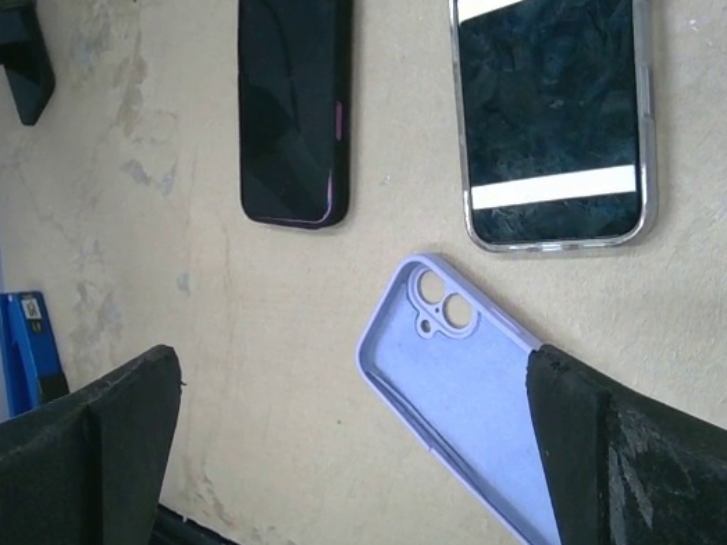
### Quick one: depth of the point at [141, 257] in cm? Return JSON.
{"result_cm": 45.0}

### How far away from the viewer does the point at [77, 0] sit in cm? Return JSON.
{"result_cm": 47.3}

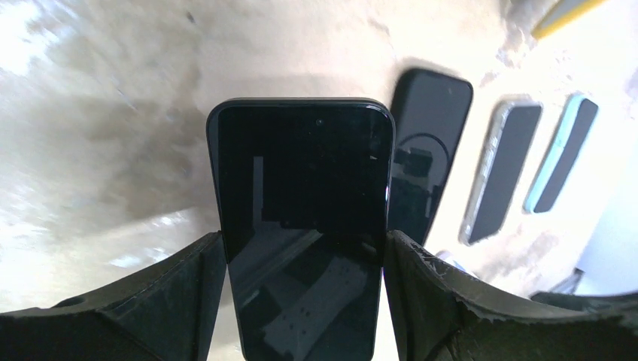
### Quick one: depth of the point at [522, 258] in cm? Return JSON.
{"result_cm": 48.2}

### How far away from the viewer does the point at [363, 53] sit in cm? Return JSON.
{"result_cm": 18.8}

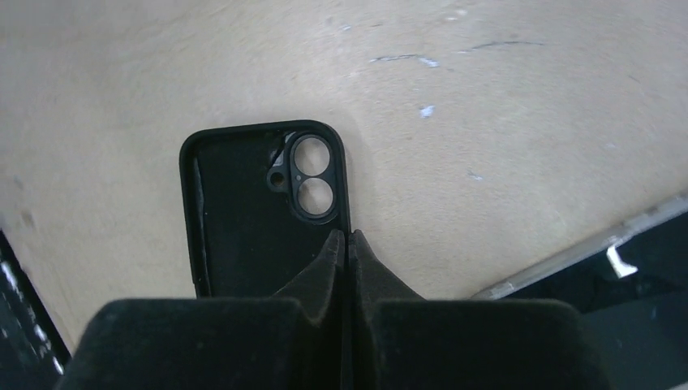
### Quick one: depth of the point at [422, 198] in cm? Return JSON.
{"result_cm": 16.4}

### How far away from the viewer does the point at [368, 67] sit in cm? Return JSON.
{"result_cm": 16.0}

